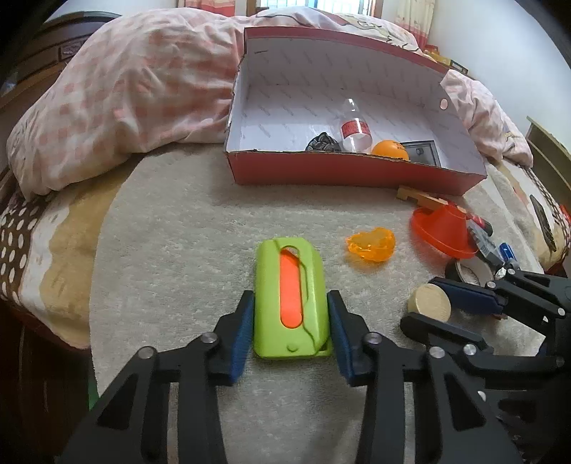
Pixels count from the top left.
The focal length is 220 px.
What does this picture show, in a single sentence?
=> Black robotic fingers reach toward a green and orange case on a grey surface, with an open box and assorted small objects nearby.
Which object, the green-orange case seen at (291, 299) or the beige blanket seen at (171, 228), has more distance to the camera?
=> The beige blanket
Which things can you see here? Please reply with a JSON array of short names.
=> ["green and orange case", "black gripper fingers", "open red and white box", "clear bottle", "small orange object", "red translucent object", "pale round disc", "pinkish fabric", "patterned fabric"]
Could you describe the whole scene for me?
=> A green case with an orange middle lies on a grey surface, with black gripper fingers around its lower end. Behind it is an open box with a red outside and pale inside, holding a clear bottle and a few other small items. More small objects, including orange and red ones, are scattered on the right, and pale pinkish fabric is bunched up at the back.
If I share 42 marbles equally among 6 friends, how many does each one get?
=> Each friend gets 7 marbles.
